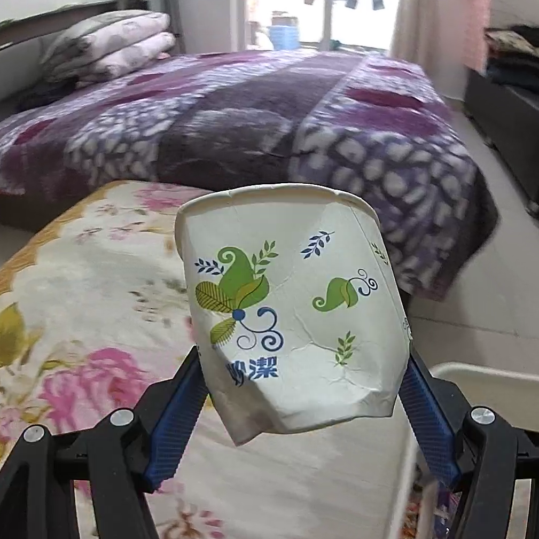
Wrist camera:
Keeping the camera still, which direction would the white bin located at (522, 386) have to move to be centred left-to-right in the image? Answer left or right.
left
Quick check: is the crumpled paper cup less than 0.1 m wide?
yes
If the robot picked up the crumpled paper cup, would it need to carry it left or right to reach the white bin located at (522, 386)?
right
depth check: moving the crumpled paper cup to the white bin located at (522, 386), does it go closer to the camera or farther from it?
farther
